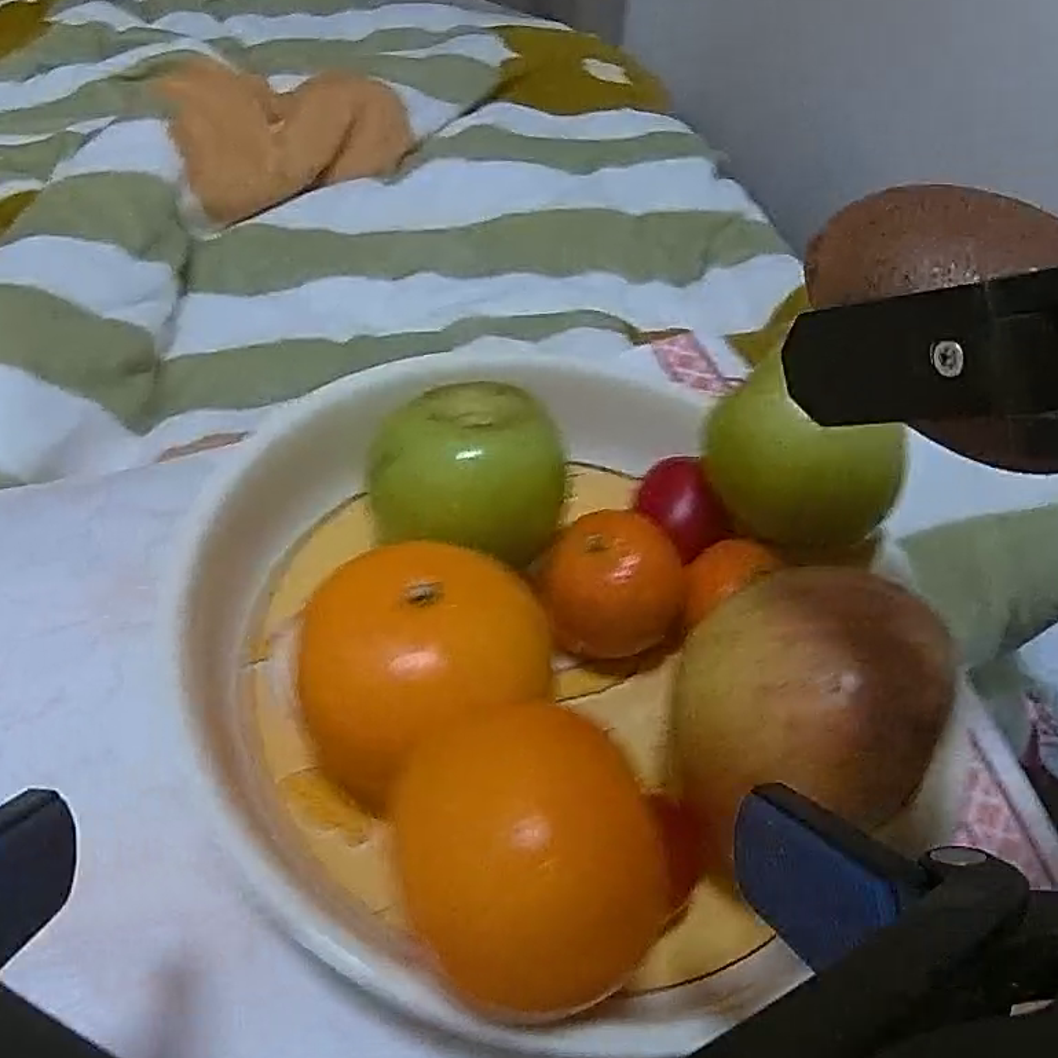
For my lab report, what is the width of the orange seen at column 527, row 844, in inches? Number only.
1.8

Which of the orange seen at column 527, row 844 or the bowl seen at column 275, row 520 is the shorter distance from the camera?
orange

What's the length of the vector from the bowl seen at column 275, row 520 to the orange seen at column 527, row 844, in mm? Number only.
131

